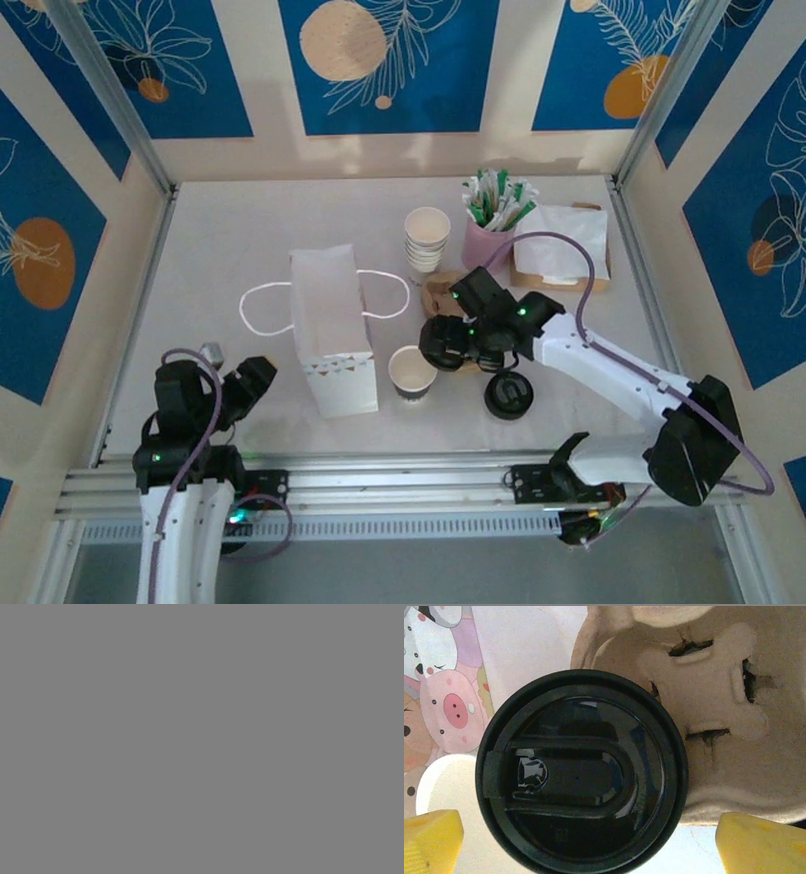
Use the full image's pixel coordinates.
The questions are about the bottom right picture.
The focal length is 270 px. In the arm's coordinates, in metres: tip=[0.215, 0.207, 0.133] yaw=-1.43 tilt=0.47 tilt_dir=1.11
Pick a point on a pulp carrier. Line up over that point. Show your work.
Pulp carrier: pixel (710, 686)
Where the gripper would land: (599, 810)
Gap right in the image ≈ 0.037 m
Gap up in the image ≈ 0.044 m
Image right, in the arm's axes = (cos(yaw), sin(yaw)) = (cos(-1.43), sin(-1.43)) = (0.140, -0.990)
Image up, in the arm's axes = (-sin(yaw), cos(yaw)) = (0.990, 0.140)
Move = gap right * image right + gap up * image up = 0.037 * (0.140, -0.990) + 0.044 * (0.990, 0.140) = (0.049, -0.030) m
Goal = tip + move = (0.215, 0.207) + (0.049, -0.030) = (0.264, 0.177) m
Length of the move = sqrt(0.049^2 + (-0.030)^2) = 0.057 m
Lined up to begin with (within 0.02 m)? 0.057 >= 0.02, so no
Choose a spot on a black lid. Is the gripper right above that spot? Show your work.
Black lid: pixel (581, 792)
Where the gripper would land: (599, 810)
Gap right in the image ≈ -0.007 m
Gap up in the image ≈ 0.006 m
Image right, in the arm's axes = (cos(yaw), sin(yaw)) = (cos(-1.43), sin(-1.43)) = (0.140, -0.990)
Image up, in the arm's axes = (-sin(yaw), cos(yaw)) = (0.990, 0.140)
Move = gap right * image right + gap up * image up = -0.007 * (0.140, -0.990) + 0.006 * (0.990, 0.140) = (0.005, 0.008) m
Goal = tip + move = (0.215, 0.207) + (0.005, 0.008) = (0.220, 0.215) m
Length of the move = sqrt(0.005^2 + 0.008^2) = 0.009 m
Lined up (within 0.02 m)? 0.009 < 0.02, so yes
